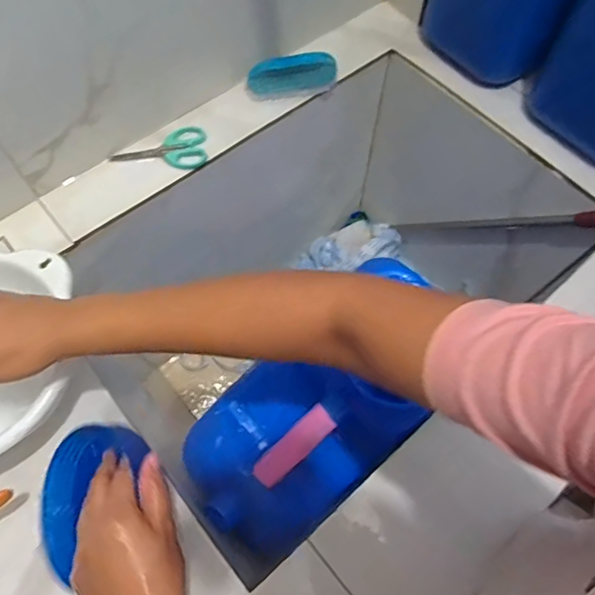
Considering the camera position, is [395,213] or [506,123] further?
[395,213]

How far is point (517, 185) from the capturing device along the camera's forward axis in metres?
0.725

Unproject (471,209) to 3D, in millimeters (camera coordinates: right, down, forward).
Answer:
(285, -145, 820)

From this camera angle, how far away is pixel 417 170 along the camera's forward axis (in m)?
0.858

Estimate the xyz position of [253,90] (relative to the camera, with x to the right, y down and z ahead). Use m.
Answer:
(-0.060, -0.283, 0.683)

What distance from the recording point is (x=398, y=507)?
48.5cm

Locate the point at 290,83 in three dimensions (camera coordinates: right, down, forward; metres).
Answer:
(-0.010, -0.294, 0.685)

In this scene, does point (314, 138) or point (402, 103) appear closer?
point (402, 103)

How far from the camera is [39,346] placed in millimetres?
389

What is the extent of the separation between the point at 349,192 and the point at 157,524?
0.745m

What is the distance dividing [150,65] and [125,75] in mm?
34

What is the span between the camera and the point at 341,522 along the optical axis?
1.585ft

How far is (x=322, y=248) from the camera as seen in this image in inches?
40.96

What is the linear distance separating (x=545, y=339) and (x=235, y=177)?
2.585 ft

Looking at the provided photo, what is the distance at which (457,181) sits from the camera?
0.804 meters

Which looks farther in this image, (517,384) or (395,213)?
(395,213)

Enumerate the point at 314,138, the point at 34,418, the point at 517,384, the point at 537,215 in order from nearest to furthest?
the point at 517,384 → the point at 34,418 → the point at 537,215 → the point at 314,138

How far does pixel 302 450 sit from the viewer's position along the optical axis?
484 mm

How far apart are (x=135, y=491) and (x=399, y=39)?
69.1 centimetres

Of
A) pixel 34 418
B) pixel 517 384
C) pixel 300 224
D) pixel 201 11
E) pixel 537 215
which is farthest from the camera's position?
pixel 300 224

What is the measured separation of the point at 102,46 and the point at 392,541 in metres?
0.570

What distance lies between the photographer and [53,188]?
0.621m

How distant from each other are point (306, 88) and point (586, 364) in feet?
1.901
